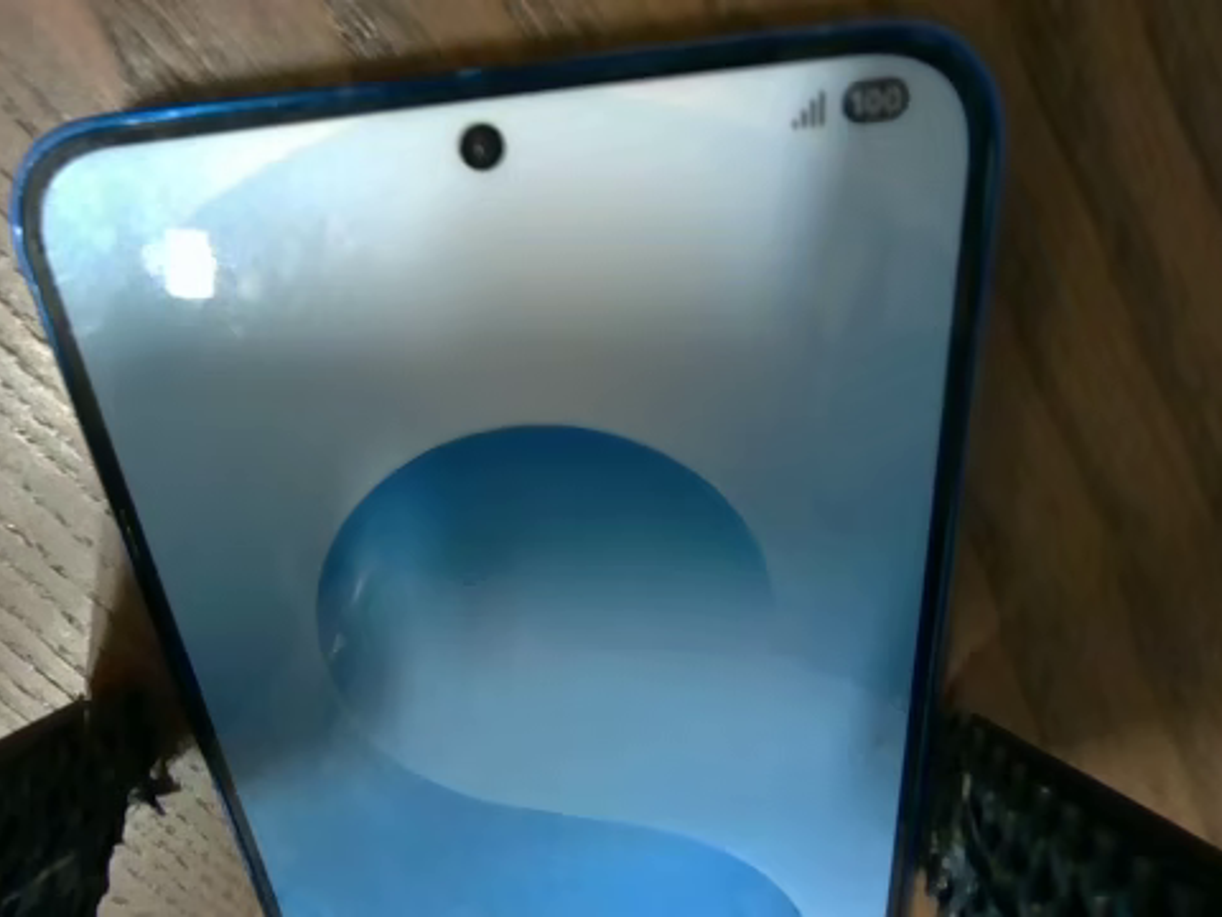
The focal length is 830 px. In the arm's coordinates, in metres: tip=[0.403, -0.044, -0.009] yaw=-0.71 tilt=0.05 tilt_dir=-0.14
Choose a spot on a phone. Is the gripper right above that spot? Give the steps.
Phone: pixel (512, 329)
Where the gripper would land: (520, 751)
Offset right in the image ≈ -0.001 m
Offset up in the image ≈ 0.050 m
Image right, in the arm's axes = (cos(yaw), sin(yaw)) = (cos(-0.71), sin(-0.71)) = (0.758, -0.652)
Image up, in the arm's axes = (-sin(yaw), cos(yaw)) = (0.652, 0.758)
Move = offset right × image right + offset up × image up = -0.001 × (0.758, -0.652) + 0.050 × (0.652, 0.758) = (0.032, 0.039) m
Target = tip + move = (0.403, -0.044) + (0.032, 0.039) = (0.435, -0.005) m
Distance to move = √(0.032² + 0.039²) = 0.050 m
Lined up (within 0.02 m)? 0.050 ≥ 0.02, so no
